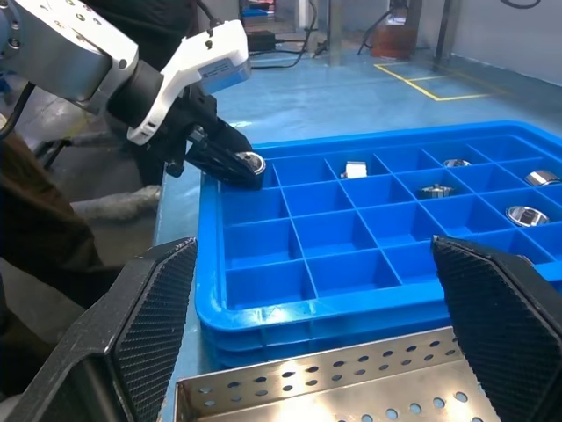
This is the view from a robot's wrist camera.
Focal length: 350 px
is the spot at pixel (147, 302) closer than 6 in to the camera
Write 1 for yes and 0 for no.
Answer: 1
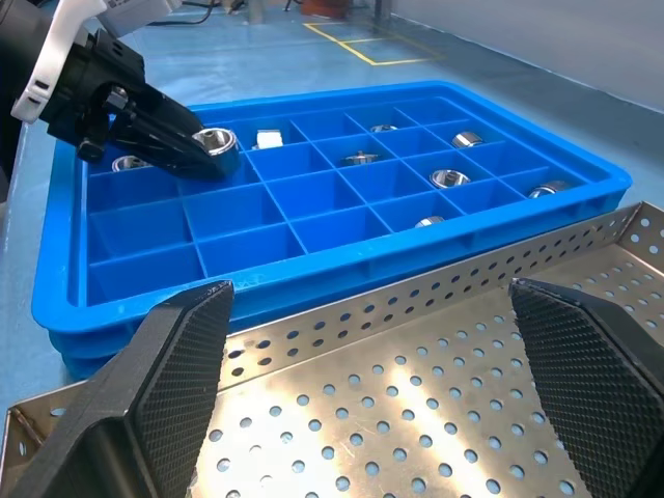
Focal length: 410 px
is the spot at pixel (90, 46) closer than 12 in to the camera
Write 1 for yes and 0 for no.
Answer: 1
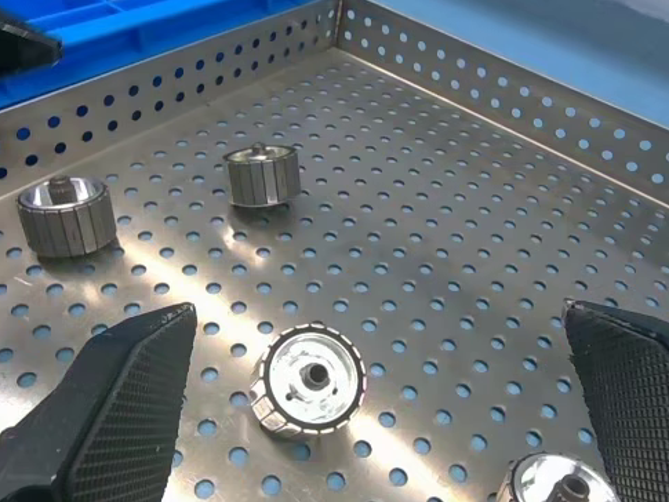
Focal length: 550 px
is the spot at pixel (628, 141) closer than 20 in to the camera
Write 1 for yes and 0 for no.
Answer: 1
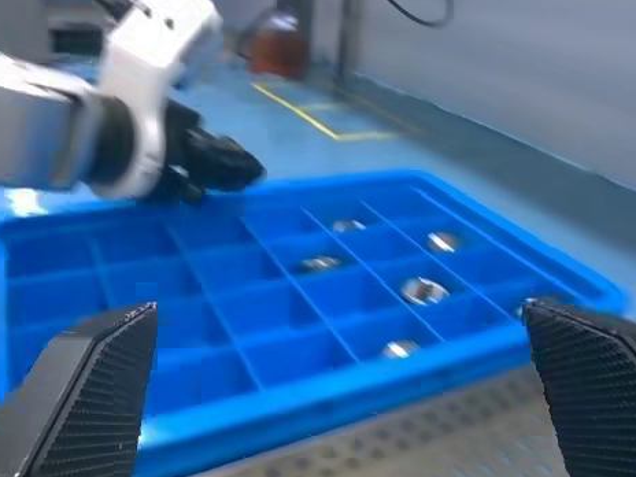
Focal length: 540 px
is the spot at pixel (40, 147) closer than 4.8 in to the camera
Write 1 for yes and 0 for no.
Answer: 0
